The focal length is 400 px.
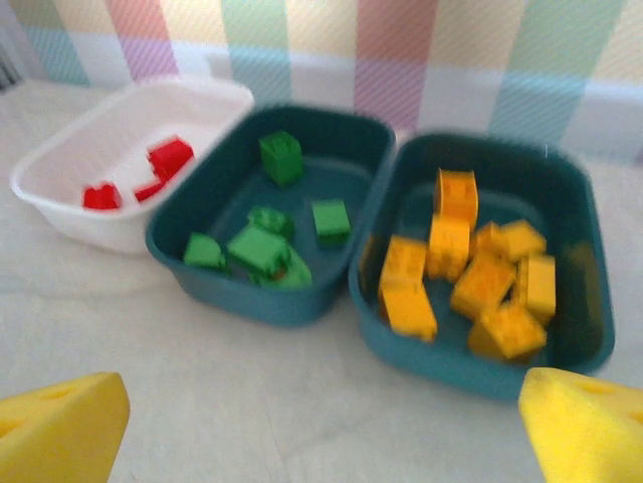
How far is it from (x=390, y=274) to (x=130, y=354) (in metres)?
0.214

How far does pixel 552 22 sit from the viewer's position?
15.83 inches

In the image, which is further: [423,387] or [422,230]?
[422,230]

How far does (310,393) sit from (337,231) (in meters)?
0.146

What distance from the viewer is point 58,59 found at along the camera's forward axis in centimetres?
62.0

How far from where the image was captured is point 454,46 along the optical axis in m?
0.444

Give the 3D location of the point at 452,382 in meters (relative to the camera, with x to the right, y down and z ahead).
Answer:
(0.090, 0.093, 0.260)

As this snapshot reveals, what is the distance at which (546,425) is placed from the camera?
0.276ft

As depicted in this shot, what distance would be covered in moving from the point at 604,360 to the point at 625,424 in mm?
196

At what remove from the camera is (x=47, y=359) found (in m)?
0.303

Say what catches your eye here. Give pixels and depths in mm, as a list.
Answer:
- white tub [91,226]: 337 mm
- yellow-orange legos [482,287]: 307 mm

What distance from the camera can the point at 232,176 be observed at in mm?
407

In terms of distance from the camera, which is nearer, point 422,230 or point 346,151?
point 422,230

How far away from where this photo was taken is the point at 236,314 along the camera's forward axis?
1.068 feet

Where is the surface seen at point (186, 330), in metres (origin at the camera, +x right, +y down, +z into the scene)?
(-0.105, 0.071, 0.318)

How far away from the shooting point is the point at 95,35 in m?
0.571

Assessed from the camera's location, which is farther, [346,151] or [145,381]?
[346,151]
